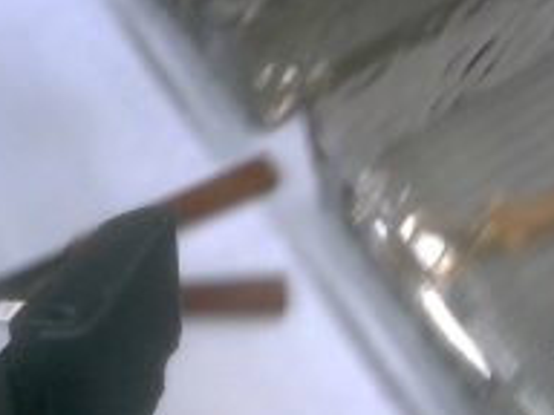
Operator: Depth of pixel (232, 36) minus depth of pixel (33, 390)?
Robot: By about 17.4 centimetres.
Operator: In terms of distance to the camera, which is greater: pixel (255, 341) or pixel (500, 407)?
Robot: Pixel (255, 341) is deeper.
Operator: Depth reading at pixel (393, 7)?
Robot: Somewhere near 28.3 centimetres.
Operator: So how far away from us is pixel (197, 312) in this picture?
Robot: Close to 26.3 centimetres.
